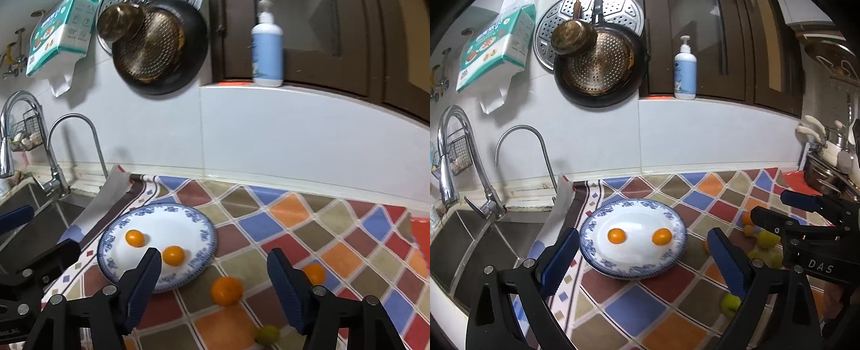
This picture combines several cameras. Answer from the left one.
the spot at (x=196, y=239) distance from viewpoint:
330 millimetres.
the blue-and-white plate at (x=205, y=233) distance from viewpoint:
339 millimetres.
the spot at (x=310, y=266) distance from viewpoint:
237 millimetres.
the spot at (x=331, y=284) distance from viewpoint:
232 millimetres.
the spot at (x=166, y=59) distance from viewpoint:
319 millimetres.
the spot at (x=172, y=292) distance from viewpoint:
243 millimetres.
